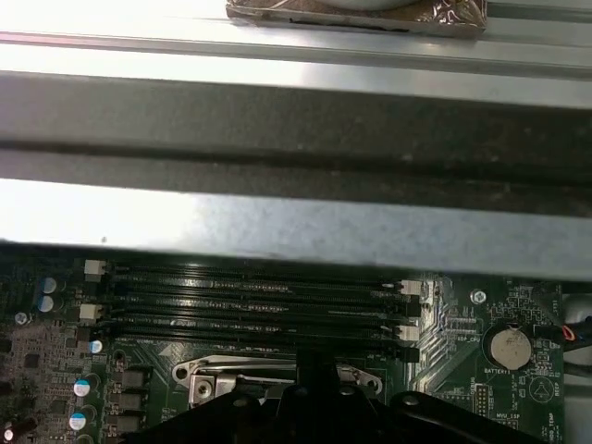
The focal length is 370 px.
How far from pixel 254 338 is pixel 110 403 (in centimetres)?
7.7

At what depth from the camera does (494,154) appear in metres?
0.04

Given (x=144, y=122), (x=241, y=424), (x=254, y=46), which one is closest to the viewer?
(x=144, y=122)

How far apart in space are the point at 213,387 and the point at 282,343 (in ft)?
0.13

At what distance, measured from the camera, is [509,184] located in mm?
39

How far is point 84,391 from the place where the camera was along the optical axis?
0.17m

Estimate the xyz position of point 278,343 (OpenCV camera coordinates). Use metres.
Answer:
(-0.007, 0.058, 0.180)

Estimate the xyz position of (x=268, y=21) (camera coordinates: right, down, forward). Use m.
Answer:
(-0.016, -0.128, 0.228)

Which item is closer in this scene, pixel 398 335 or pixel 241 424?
pixel 241 424

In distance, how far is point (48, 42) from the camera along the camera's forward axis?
22.4 cm

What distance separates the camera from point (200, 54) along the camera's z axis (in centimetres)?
22.5

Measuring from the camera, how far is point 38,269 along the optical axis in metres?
0.18

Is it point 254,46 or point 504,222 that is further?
point 254,46

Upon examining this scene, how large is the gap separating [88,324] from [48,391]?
0.138 ft

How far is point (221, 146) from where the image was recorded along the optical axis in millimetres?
38

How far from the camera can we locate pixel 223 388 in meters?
0.17

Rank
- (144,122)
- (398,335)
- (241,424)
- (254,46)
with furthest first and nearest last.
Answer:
(254,46)
(398,335)
(241,424)
(144,122)

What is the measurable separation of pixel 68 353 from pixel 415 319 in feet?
0.56

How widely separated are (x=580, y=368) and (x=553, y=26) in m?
0.21

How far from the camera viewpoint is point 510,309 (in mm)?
185

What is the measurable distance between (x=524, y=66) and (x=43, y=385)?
327 mm

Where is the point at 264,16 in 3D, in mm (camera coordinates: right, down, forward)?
(-18, -130, 226)

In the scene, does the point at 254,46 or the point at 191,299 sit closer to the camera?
the point at 191,299
